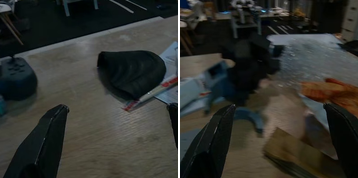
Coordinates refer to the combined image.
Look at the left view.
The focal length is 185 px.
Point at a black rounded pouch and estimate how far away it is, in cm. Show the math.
Position in the image: (133, 71)
Edges: (99, 77), (165, 75)
Size in pixels = √((165 - 99)² + (77 - 75)²) = 66 px
Physical size ≈ 9.9 cm
Distance from the camera = focal length · physical size / size in pixels = 185 · 9.9 / 66 = 27.8 cm
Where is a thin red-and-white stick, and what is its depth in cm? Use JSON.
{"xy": [151, 93], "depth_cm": 24.3}
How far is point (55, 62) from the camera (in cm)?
33.7
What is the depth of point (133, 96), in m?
0.237
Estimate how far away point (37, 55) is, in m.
0.366
